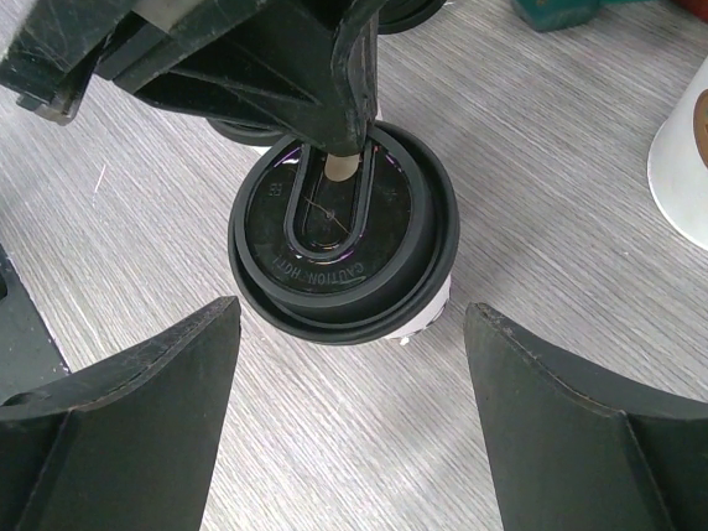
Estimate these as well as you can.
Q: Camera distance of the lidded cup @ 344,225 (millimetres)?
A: about 168mm
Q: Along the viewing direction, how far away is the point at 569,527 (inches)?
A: about 3.1in
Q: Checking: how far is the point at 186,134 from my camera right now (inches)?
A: about 14.9in
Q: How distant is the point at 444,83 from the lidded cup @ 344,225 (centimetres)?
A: about 20.2cm
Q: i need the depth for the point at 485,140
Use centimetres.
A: about 30.6cm
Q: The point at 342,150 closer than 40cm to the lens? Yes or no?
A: yes
